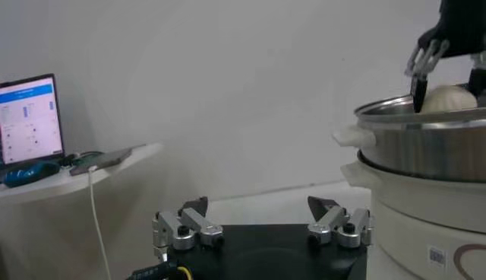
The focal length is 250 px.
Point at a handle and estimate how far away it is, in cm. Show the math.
Pixel: (353, 136)
Edge pixels: (332, 136), (375, 136)
Size in pixels = 375 - 332 = 43 px
True size ≈ 5.8 cm
Distance = focal length · true size / size in pixels = 250 · 5.8 / 43 = 33.7 cm
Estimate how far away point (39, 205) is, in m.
0.873
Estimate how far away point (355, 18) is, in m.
0.626
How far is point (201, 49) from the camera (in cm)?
69.3
